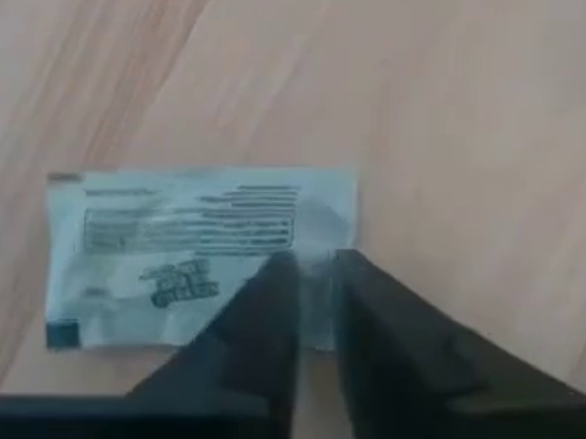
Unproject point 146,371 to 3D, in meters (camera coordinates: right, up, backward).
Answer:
(-0.023, -0.024, -0.092)

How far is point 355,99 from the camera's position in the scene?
9.3 centimetres

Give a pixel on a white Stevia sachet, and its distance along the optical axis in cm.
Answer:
(196, 255), 9.0 cm

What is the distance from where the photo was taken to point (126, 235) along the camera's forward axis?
3.59 inches

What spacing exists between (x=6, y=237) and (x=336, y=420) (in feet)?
0.199

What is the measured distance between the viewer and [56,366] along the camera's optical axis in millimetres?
93

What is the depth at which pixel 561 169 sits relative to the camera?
0.091 m

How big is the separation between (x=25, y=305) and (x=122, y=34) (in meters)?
0.049

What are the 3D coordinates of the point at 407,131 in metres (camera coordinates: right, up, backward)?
(0.018, 0.014, -0.091)

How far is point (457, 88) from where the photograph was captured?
0.093m

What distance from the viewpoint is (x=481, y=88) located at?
9.3 cm

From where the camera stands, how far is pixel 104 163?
0.309ft

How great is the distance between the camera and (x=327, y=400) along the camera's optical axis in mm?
87

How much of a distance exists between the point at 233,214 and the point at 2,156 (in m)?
0.042
